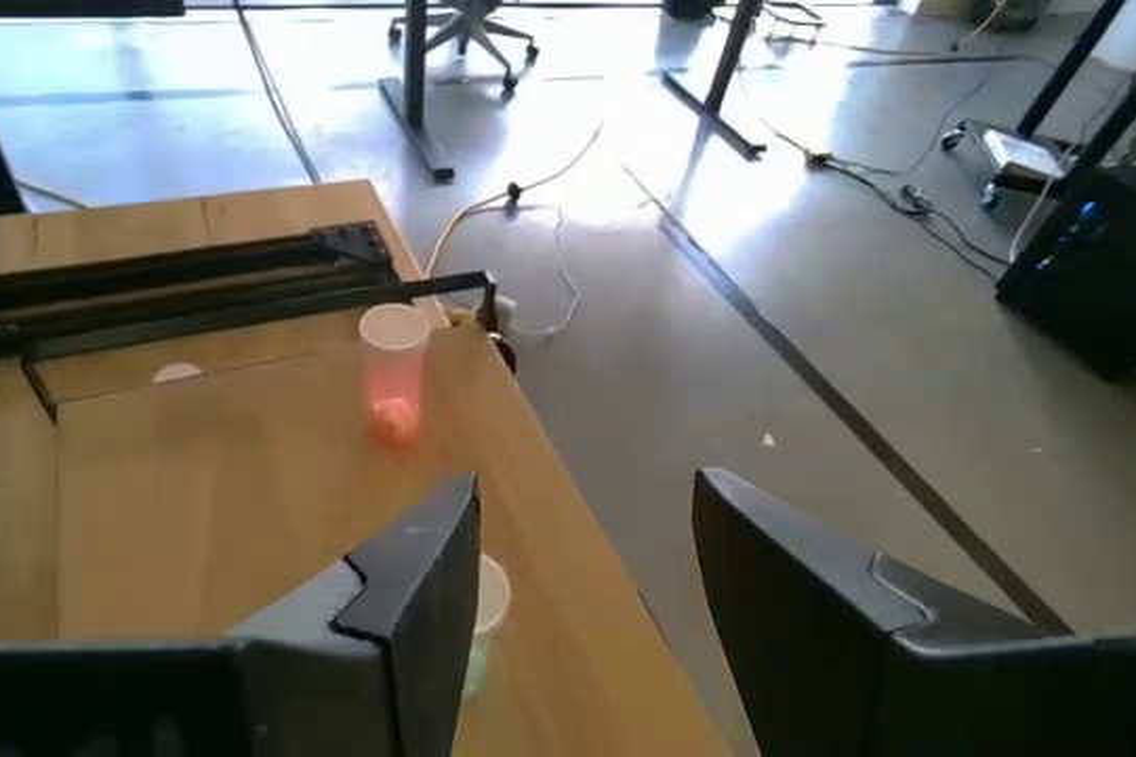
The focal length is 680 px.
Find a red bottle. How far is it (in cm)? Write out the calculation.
Pixel: (390, 369)
Endpoints: (364, 375), (423, 375)
Span in the image = 423 - 364 = 59 px
Actual span ≈ 2.4 cm
Distance from the camera = focal length · actual span / span in the image = 680 · 2.4 / 59 = 27.7 cm
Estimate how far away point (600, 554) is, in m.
0.28
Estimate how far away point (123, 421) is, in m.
0.29
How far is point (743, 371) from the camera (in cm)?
189.4
